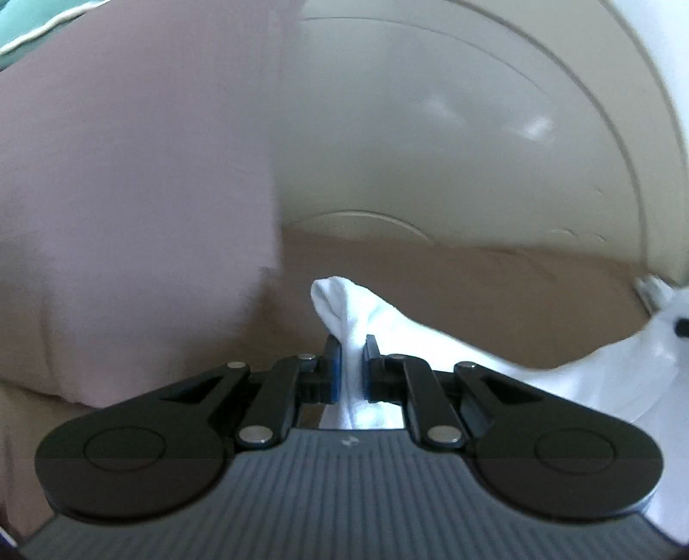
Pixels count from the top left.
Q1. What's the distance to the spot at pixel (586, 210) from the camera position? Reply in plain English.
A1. 469 millimetres.

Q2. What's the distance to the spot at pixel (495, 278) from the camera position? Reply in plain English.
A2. 413 millimetres.

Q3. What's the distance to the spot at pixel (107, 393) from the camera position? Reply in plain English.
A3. 183 millimetres.

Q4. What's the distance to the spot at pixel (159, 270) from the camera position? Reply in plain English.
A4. 186 millimetres.

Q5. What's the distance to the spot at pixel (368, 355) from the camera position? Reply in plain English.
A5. 118 millimetres.

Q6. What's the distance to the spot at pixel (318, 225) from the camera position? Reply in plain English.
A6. 468 millimetres.

